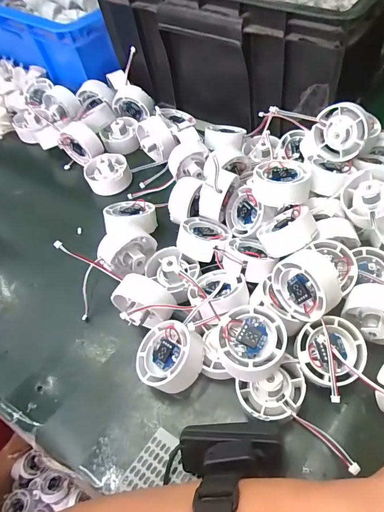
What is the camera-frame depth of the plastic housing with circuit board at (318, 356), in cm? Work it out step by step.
Edges: (294, 352), (367, 352)
Real size across the view: about 6.0 cm
Size in the image = 367 - 294 = 73 px
Focal length: about 350 px
Distance = focal length * real size / size in the image = 350 * 6.0 / 73 = 28.8 cm
